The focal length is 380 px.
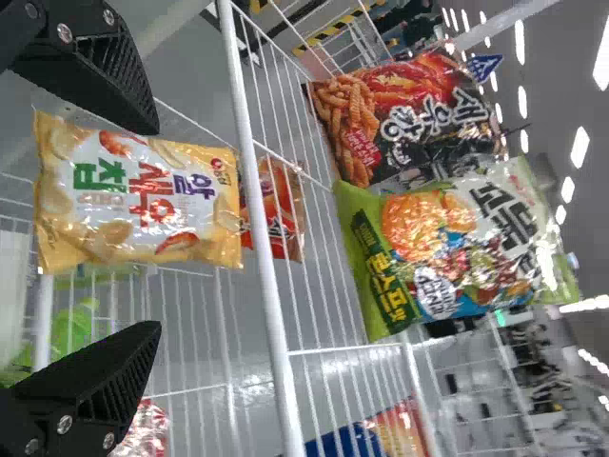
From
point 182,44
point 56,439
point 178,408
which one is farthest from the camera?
point 182,44

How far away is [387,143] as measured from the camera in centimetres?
41.6

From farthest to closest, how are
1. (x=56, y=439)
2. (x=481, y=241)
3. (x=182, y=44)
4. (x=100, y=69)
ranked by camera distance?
1. (x=182, y=44)
2. (x=481, y=241)
3. (x=100, y=69)
4. (x=56, y=439)

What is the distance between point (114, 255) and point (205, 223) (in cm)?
10.8

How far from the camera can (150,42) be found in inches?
15.30

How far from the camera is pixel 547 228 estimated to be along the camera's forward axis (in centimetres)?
39.2

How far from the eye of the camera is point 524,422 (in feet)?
18.164

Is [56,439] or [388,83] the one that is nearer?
[56,439]

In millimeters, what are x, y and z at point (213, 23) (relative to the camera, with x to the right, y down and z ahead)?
(-631, -1352, 2473)

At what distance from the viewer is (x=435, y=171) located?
0.444 meters

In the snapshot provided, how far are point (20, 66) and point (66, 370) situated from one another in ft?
0.300

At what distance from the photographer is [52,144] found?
40.2 centimetres

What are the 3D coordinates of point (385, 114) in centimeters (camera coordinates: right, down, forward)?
(8.7, -12.6, 42.1)

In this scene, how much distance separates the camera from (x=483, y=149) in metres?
0.433

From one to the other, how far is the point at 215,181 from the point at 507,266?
360 millimetres

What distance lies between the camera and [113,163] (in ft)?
1.392

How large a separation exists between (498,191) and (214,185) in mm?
341

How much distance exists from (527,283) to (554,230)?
7.6 cm

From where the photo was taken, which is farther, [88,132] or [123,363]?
[88,132]

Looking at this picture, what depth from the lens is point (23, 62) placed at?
0.108m

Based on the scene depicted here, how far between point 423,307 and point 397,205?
10.1 centimetres

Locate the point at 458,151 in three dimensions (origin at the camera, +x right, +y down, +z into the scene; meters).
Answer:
(0.173, -0.086, 0.432)
